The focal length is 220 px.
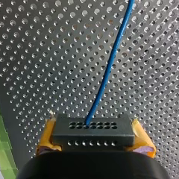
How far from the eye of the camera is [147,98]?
18.07 inches

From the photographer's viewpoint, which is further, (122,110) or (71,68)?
(122,110)

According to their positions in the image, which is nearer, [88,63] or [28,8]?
[28,8]

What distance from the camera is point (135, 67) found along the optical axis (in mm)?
420

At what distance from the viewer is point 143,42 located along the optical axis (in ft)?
1.30

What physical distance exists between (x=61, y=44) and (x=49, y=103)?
5.07 inches

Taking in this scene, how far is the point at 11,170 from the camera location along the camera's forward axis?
1.835ft

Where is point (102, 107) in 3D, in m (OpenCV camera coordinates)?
(0.027, 0.038, 0.468)

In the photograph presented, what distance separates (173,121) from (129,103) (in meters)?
0.11

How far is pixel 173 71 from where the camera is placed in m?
0.43

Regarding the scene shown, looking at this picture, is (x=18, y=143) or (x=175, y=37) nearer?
(x=175, y=37)

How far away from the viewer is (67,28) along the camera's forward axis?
0.38m

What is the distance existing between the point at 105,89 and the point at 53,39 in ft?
0.45

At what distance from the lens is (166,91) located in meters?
0.45

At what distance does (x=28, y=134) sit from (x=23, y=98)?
0.317 feet

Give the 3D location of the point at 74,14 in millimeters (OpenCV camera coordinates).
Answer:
(-24, -122, 371)

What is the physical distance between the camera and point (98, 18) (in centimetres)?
37.4

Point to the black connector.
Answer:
[93, 132]
